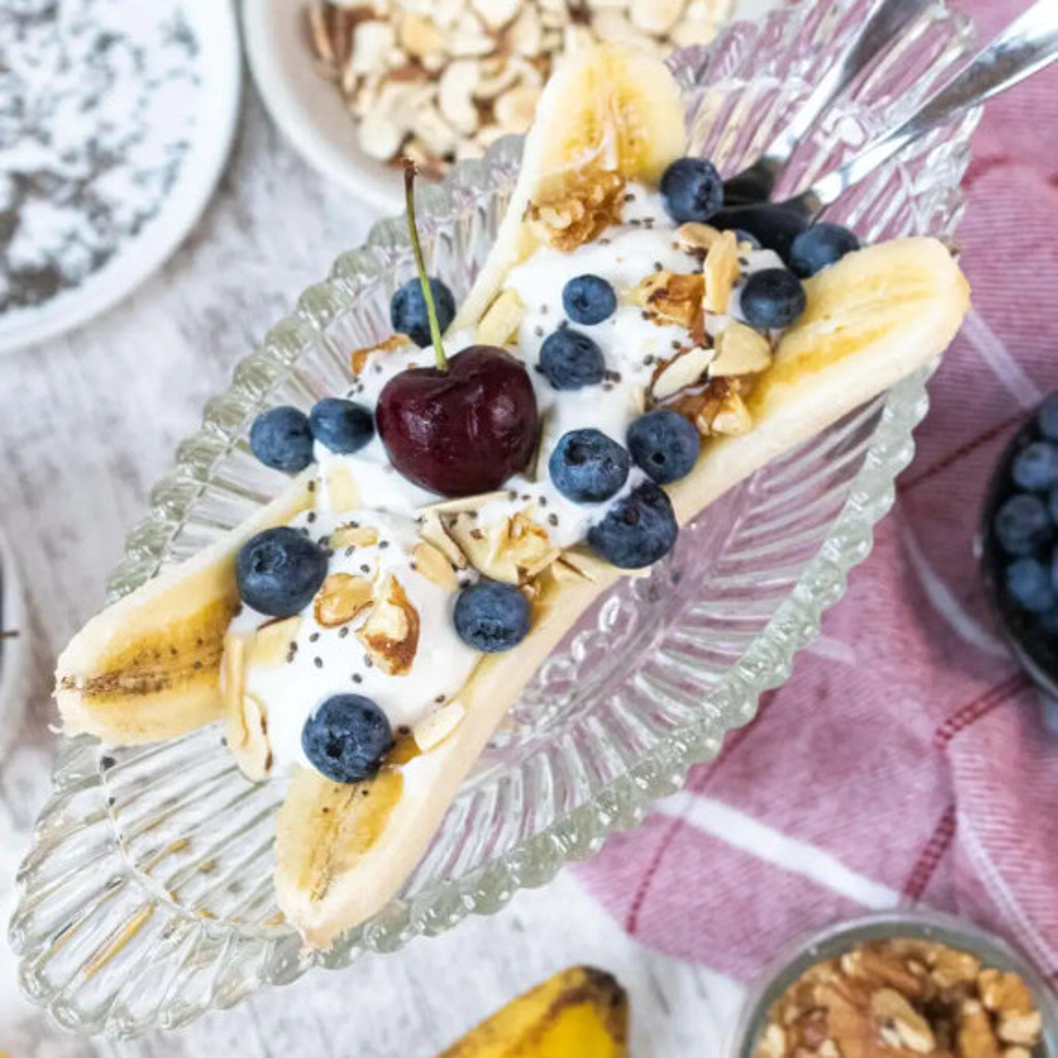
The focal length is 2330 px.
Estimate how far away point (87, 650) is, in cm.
37.2
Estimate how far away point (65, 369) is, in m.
0.519
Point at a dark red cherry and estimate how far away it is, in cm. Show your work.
Location: (461, 422)
Edges: (383, 442), (535, 402)
Apparent size = √((535 - 383)² + (442 - 402)²) = 157 px
True size ≈ 2.5 cm
Distance from the camera = focal length · true size / apparent size = 2330 · 2.5 / 157 = 37.1 cm
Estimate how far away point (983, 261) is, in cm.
47.7
